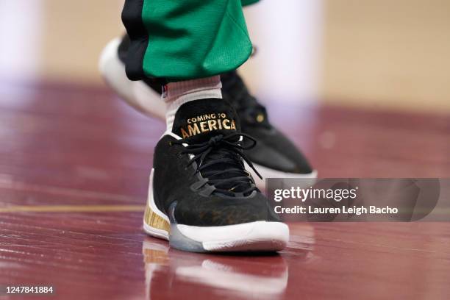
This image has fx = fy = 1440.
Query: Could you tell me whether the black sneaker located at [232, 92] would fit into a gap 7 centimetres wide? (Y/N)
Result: N.
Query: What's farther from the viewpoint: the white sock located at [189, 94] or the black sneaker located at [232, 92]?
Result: The black sneaker.
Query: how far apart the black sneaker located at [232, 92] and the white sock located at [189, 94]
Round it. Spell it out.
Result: Thirty-six centimetres.
